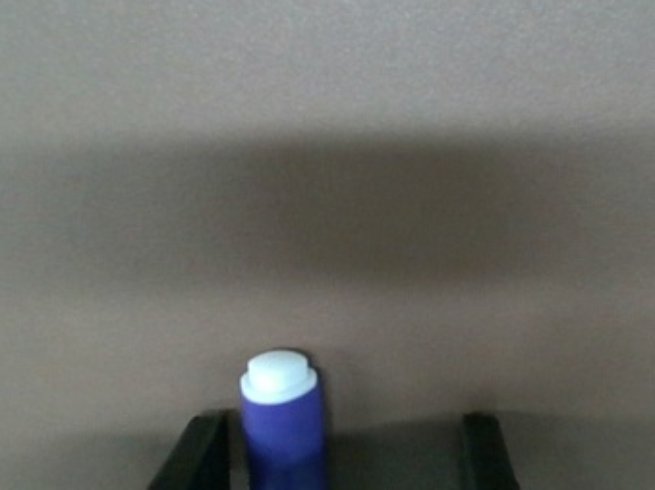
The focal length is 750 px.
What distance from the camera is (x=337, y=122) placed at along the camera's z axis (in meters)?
0.139

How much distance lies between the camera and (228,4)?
13.6 cm

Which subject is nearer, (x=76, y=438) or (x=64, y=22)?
(x=64, y=22)

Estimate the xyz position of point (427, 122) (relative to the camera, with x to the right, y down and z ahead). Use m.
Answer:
(0.019, -0.023, 0.137)

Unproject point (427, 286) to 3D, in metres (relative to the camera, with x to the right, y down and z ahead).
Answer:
(0.020, 0.008, 0.145)

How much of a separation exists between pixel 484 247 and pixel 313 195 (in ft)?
0.111

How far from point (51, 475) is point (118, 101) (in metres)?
0.080

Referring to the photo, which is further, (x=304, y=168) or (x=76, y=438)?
(x=76, y=438)

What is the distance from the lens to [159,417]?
6.25 inches

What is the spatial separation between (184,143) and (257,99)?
0.017m

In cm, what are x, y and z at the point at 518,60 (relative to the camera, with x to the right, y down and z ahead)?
(3.5, -3.4, 13.2)

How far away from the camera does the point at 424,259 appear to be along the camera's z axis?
14.4cm

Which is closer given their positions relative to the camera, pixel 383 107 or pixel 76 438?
pixel 383 107

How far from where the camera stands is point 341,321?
14.9 cm

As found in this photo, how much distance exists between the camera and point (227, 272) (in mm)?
149

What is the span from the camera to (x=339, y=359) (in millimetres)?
151

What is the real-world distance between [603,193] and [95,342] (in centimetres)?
10.4

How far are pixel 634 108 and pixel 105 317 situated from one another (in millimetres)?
110

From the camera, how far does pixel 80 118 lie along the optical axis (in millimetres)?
145

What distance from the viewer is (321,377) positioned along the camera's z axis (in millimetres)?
152

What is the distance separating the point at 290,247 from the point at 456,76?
0.149ft
